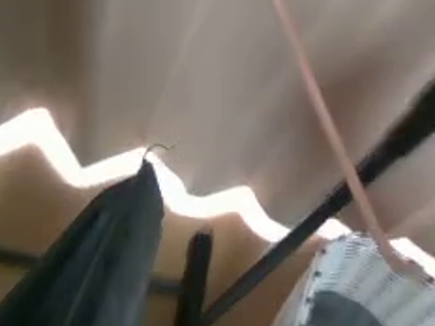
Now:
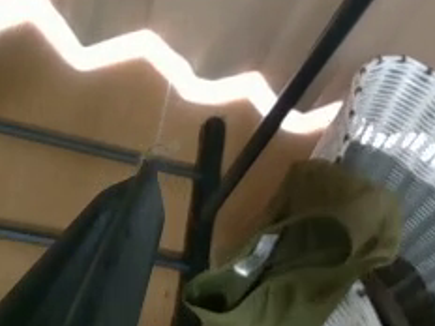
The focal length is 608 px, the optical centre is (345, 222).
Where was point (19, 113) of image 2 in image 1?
[19, 234]
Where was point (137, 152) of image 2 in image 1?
hidden
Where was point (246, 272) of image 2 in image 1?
out of view
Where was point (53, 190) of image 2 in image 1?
hidden
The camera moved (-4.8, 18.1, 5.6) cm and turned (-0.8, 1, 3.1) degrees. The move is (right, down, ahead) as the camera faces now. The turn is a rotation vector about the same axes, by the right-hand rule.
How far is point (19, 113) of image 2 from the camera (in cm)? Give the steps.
Same point in image 1: (19, 234)
Lens distortion: too large to triangulate
Depth by eye ~ 81.5 cm
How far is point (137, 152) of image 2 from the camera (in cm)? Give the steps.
Same point in image 1: hidden, so can't triangulate
Depth by eye ~ 88.6 cm
